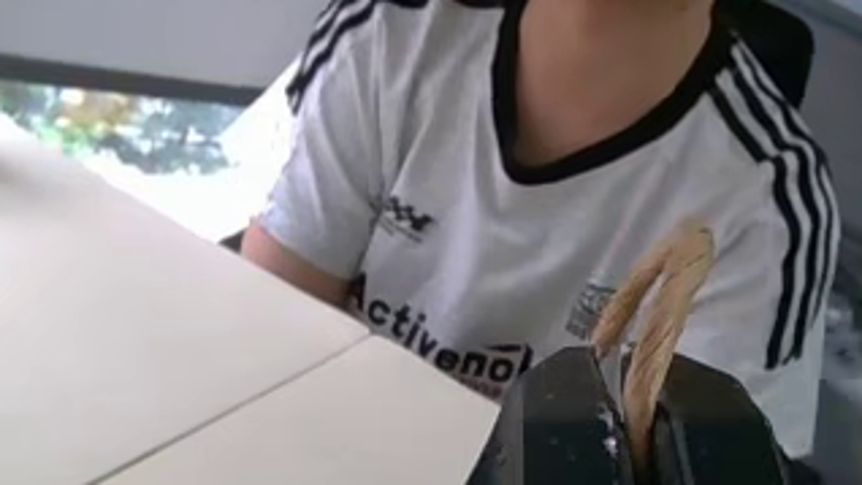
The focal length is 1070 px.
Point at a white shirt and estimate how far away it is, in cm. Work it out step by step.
Position in the image: (486, 261)
Endpoints: (296, 133), (838, 240)
Size in pixels = sqrt((838 - 296)**2 + (240 - 133)**2) = 552 px
True size ~ 40.8 cm
Distance = focal length * true size / size in pixels = 1070 * 40.8 / 552 = 79.1 cm
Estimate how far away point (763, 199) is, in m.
0.738
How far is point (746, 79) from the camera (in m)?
0.761
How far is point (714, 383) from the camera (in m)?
0.082
